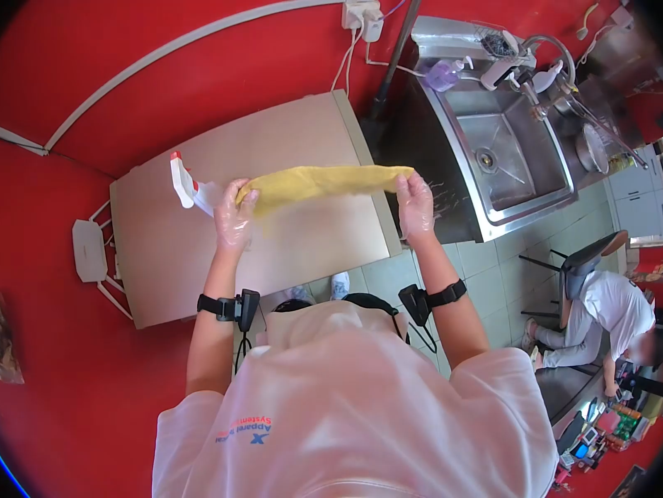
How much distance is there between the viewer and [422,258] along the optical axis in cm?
38.5

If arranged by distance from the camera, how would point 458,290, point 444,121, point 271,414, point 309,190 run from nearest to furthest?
point 271,414, point 458,290, point 309,190, point 444,121

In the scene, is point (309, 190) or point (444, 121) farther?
point (444, 121)

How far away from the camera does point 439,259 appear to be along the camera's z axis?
0.373 metres

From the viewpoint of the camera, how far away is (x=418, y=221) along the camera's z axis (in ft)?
1.202

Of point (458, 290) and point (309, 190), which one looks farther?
point (309, 190)

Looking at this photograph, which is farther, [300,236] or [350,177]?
[300,236]

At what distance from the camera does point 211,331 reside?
0.332 m

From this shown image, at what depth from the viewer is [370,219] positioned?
61.3cm

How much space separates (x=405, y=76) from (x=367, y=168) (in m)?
0.609

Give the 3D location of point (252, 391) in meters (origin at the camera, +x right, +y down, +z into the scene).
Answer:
(-0.080, 0.146, 0.224)

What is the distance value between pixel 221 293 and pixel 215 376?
0.125m

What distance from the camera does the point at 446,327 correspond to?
36.0 cm

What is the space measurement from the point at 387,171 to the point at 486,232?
0.435m

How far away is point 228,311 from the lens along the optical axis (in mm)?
359

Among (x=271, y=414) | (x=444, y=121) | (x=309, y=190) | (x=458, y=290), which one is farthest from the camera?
(x=444, y=121)

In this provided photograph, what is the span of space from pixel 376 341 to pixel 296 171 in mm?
261

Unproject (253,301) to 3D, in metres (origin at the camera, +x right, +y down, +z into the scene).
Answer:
(-0.128, 0.086, 0.401)

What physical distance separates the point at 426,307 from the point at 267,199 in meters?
0.323

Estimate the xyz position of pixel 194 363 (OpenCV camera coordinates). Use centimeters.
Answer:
(-20.2, 16.9, 30.9)

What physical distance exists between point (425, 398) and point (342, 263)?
17.75 inches

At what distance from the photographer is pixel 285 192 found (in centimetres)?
41.2

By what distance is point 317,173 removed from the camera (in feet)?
1.188
